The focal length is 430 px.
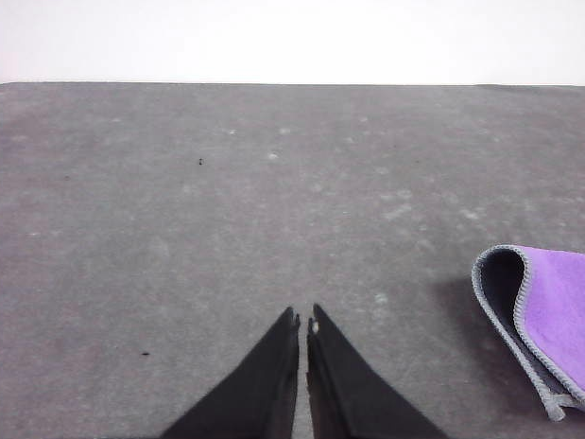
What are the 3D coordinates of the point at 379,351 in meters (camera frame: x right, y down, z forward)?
(0.052, 0.079, 0.258)

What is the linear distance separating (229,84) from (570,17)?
0.55 m

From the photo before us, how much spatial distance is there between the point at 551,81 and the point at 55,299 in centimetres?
79.1

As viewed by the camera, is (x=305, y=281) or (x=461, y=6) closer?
(x=305, y=281)

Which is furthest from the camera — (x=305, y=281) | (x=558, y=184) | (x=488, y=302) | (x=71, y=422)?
(x=558, y=184)

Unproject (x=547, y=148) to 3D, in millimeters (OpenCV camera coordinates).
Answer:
(309, -86, 515)

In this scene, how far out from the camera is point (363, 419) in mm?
73

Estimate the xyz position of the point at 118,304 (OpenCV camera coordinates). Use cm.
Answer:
(-11.4, 5.6, 28.6)

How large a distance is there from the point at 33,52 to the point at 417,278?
654 millimetres

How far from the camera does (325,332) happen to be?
10.8 cm

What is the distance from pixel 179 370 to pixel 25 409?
0.08m

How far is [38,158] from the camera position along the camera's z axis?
0.46 metres

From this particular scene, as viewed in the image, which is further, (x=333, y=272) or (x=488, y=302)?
(x=333, y=272)

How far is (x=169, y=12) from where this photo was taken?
63.2 cm

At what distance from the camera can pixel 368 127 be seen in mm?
558

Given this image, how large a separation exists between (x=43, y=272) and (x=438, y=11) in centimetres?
63.3

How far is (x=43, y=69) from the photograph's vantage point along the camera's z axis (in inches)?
26.22

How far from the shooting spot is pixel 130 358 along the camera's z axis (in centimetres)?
25.1

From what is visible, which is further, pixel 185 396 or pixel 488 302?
pixel 488 302

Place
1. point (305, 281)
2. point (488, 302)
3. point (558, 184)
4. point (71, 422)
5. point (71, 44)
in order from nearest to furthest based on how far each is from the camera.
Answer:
point (71, 422)
point (488, 302)
point (305, 281)
point (558, 184)
point (71, 44)

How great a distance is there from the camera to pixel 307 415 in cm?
22.3

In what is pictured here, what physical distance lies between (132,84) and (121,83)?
0.02 m

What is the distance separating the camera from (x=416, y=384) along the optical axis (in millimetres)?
240
